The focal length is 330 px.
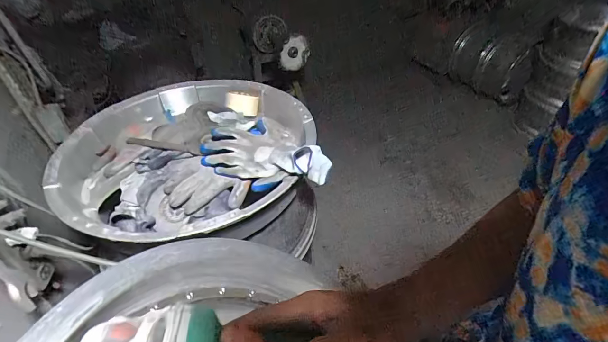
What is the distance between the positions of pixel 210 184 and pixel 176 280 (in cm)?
25.3

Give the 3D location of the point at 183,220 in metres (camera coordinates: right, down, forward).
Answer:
(-0.213, 0.088, 0.581)

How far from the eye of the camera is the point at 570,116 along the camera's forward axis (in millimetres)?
256

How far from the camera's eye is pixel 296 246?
0.752 metres

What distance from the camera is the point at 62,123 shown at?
3.267 ft

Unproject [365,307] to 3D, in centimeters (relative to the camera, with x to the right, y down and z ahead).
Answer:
(4.9, 10.8, 26.0)

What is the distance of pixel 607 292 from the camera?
0.178 m

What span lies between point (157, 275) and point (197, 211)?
24.8 centimetres

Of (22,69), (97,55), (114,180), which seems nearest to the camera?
(114,180)

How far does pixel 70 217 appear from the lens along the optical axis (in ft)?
1.793

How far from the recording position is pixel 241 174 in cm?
62.8

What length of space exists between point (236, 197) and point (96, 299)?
35.2 centimetres

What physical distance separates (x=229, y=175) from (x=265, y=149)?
0.286ft

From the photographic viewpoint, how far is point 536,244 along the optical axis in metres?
0.236

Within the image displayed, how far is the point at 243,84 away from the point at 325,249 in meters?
0.974

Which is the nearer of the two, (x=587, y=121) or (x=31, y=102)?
(x=587, y=121)

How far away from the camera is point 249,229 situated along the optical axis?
598 millimetres

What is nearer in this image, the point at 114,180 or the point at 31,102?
the point at 114,180

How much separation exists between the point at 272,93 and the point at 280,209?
376mm

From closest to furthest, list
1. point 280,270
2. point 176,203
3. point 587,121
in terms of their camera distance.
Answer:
1. point 587,121
2. point 280,270
3. point 176,203

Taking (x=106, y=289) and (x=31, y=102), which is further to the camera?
(x=31, y=102)

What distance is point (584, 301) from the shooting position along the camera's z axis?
19.1cm

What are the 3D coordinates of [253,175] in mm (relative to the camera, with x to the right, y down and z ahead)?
(-95, 8, 625)
